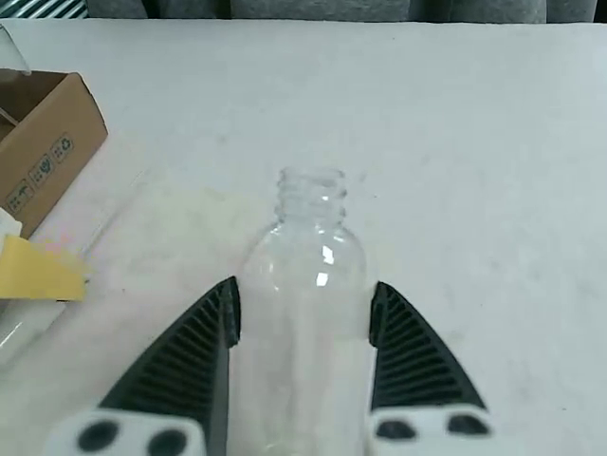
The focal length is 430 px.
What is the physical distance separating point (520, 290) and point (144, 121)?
0.275 m

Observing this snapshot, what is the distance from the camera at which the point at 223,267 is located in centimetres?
23.5

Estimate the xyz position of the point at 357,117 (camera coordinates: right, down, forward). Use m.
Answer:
(0.032, -0.079, 0.307)

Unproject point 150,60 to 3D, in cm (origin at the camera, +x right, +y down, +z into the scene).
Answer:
(-14.1, -14.6, 37.3)

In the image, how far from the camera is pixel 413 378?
0.090 m

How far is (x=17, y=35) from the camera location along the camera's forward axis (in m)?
0.419

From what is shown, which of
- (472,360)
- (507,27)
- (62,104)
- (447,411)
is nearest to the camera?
(447,411)

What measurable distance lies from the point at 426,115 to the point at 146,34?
27.6 cm

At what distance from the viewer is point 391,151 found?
282 millimetres

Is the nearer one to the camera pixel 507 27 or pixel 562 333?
pixel 562 333

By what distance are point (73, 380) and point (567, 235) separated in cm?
26.4

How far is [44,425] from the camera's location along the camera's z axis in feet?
0.625

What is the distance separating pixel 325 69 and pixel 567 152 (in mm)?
186

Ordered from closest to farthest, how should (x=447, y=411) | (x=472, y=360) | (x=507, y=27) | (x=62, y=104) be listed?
1. (x=447, y=411)
2. (x=472, y=360)
3. (x=62, y=104)
4. (x=507, y=27)

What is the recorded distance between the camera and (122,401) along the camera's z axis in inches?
3.10

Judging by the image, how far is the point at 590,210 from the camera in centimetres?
24.6

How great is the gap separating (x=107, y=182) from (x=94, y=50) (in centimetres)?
18.2

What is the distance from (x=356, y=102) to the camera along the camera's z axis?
317 millimetres

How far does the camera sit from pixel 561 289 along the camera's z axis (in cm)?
21.6

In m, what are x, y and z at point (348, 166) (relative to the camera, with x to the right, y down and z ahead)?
(0.023, -0.040, 0.276)

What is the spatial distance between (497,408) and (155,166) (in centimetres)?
24.3

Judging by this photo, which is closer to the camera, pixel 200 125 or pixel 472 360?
pixel 472 360

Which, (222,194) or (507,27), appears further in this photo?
(507,27)
